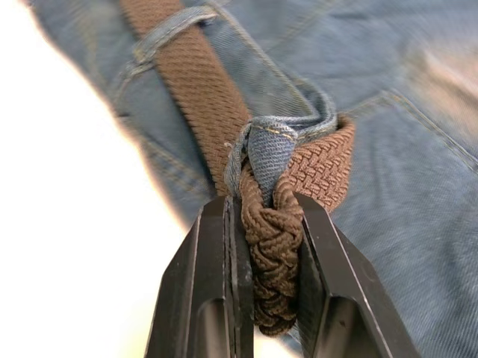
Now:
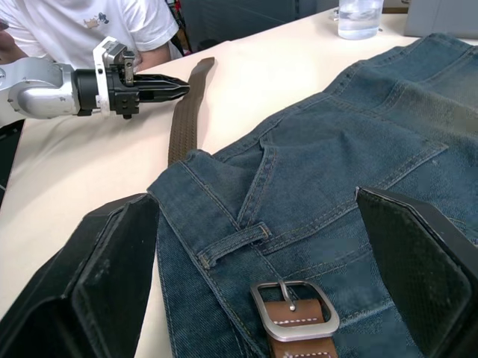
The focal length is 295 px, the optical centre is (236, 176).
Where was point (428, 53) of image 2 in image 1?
out of view
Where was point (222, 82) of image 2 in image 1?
out of view
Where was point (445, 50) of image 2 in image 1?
out of view
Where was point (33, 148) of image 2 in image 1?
out of view
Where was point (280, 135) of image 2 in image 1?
out of view
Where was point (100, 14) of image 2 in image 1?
out of view
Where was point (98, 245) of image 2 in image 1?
on the gripper
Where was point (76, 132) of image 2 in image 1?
out of view
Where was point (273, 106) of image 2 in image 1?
out of view
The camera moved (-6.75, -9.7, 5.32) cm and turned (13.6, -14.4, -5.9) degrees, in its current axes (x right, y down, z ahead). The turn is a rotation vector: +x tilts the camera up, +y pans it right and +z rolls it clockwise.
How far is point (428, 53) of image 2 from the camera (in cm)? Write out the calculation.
Same point in image 1: out of view, so can't triangulate
Depth by eye ≈ 38.0 cm
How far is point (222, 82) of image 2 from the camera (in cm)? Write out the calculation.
Same point in image 1: out of view, so can't triangulate
Depth by eye ≈ 44.3 cm
